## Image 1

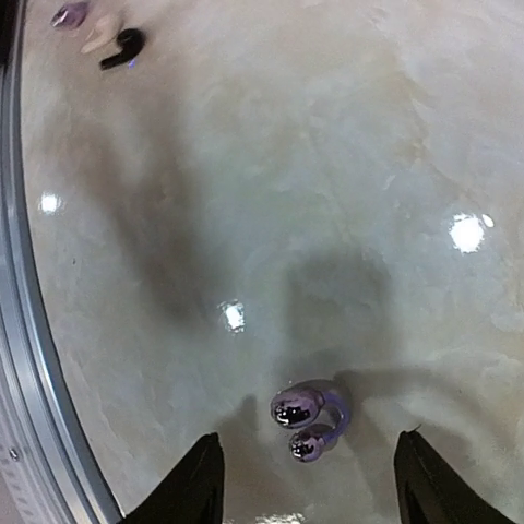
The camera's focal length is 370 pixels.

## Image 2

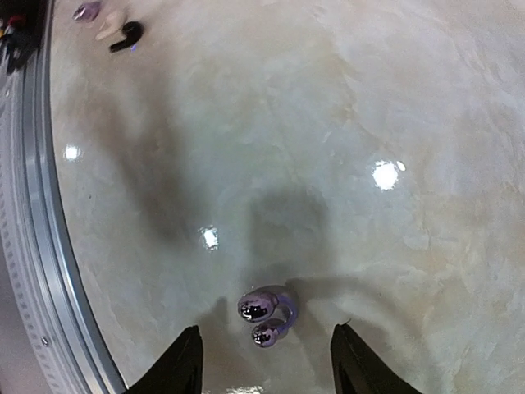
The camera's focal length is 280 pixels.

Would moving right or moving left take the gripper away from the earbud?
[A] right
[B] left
[A]
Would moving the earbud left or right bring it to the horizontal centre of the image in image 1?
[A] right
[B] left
[A]
